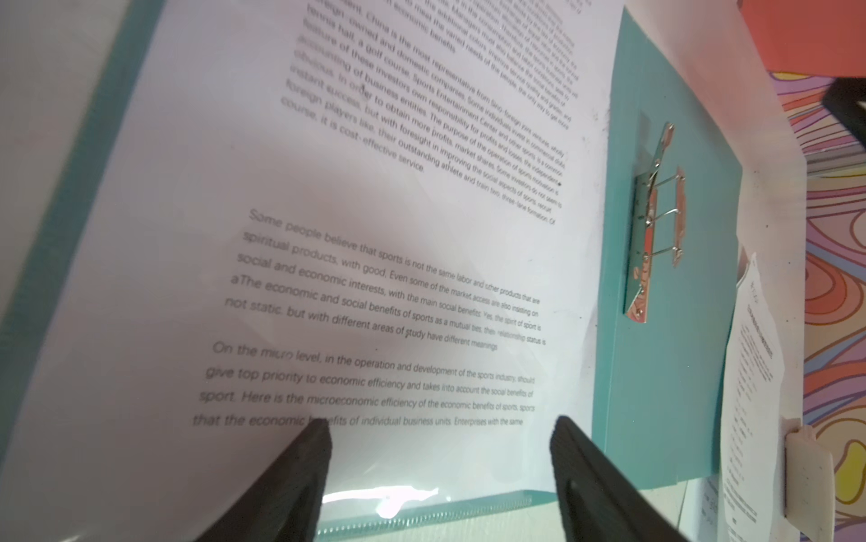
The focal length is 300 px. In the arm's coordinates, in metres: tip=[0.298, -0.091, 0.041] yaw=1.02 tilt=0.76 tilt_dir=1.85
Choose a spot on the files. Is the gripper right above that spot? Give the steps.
Files: pixel (375, 263)
Spot straight below the gripper: (393, 411)
Gap right in the picture ≈ -0.008 m
Gap up in the picture ≈ 0.054 m
Picture right, in the arm's axes = (cos(yaw), sin(yaw)) = (cos(1.02), sin(1.02)) = (0.523, 0.852)
Picture up, in the arm's axes = (-sin(yaw), cos(yaw)) = (-0.852, 0.523)
Move = gap right × picture right + gap up × picture up = -0.008 × (0.523, 0.852) + 0.054 × (-0.852, 0.523) = (-0.050, 0.021) m
New position = tip + move = (0.298, -0.091) + (-0.050, 0.021) = (0.248, -0.070) m
Distance to move = √((-0.050)² + 0.021²) = 0.054 m
Lined up (within 0.02 m)? 0.054 ≥ 0.02, so no
